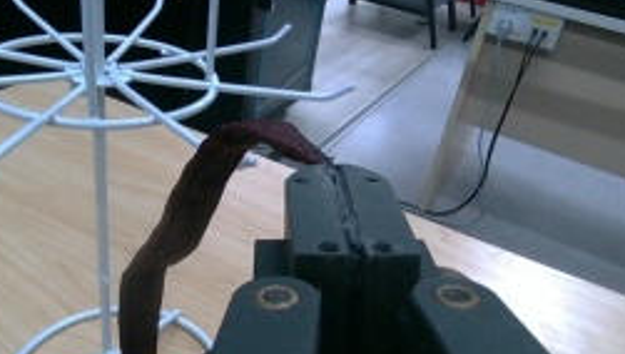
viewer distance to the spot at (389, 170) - 1.99 meters.
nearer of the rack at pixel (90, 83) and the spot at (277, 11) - The rack at pixel (90, 83).
